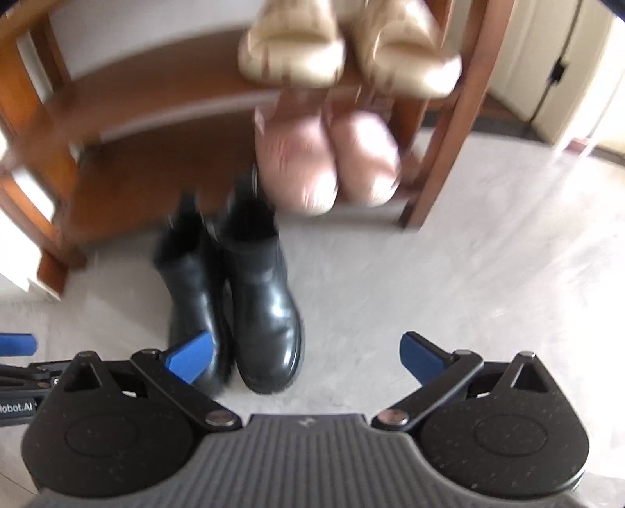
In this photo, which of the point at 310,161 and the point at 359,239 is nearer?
the point at 310,161

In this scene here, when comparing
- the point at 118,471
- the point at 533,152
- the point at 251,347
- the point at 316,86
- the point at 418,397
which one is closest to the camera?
the point at 118,471

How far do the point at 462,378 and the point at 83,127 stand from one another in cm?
38.9

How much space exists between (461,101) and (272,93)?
0.743 ft

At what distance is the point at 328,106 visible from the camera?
1.487 feet

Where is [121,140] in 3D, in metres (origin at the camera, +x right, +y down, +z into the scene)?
(-0.415, -0.277, 0.487)

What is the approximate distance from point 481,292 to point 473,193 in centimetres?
25.2

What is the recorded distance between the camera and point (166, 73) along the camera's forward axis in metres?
0.28

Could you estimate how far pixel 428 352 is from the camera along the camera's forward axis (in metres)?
0.10

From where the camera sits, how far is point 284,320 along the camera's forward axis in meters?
0.38

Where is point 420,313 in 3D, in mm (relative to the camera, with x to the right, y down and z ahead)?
(169, 71, 439)

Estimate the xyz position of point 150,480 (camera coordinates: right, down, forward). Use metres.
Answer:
(-0.030, 0.039, 0.037)

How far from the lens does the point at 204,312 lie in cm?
35.4

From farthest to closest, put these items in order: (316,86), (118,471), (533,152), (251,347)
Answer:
(533,152) > (251,347) > (316,86) > (118,471)

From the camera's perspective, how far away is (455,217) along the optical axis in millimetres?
539

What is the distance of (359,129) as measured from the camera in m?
0.41

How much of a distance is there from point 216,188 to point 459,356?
414mm

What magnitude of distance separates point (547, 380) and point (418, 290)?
0.41 m

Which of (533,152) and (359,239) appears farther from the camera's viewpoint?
(533,152)

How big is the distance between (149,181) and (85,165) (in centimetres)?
22.3

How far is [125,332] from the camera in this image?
0.40m

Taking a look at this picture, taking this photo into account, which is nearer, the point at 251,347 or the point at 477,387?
the point at 477,387

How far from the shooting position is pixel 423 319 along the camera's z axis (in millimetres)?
435
